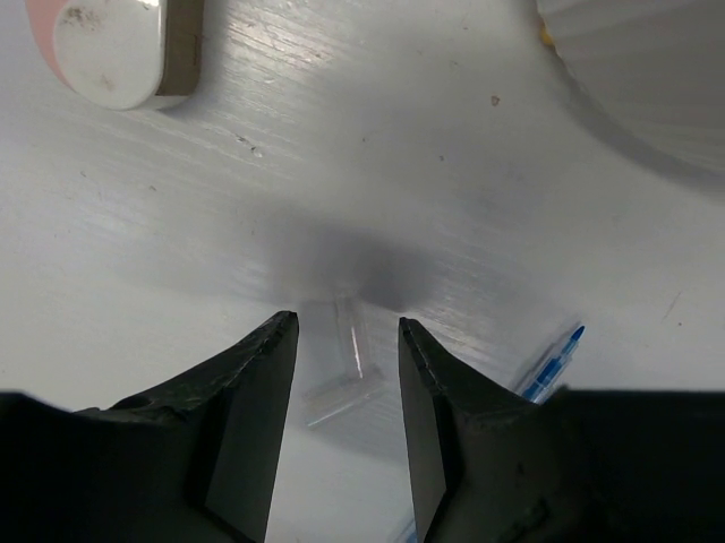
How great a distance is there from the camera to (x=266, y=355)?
0.11m

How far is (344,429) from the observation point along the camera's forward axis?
180 mm

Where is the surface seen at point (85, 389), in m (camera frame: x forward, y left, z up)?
(0.171, 0.108, -0.044)

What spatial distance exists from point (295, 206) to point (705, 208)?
13.8 cm

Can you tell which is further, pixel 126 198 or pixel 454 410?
pixel 126 198

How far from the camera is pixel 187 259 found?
0.15 meters

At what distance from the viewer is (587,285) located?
0.16m

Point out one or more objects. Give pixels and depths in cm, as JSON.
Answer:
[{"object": "cup wall", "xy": [657, 68], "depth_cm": 8.0}]

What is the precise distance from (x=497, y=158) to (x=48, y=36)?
0.12 metres

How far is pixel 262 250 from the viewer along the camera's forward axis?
15.1 cm

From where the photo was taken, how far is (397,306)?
16.0 centimetres

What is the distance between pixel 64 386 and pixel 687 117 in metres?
0.21

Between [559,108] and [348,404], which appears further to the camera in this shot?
[348,404]

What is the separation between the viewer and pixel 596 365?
171 mm

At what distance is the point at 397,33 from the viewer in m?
0.13

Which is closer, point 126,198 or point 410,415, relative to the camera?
point 410,415

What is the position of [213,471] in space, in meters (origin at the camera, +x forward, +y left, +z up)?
(0.070, 0.024, -0.031)

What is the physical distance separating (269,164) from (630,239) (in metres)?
0.12
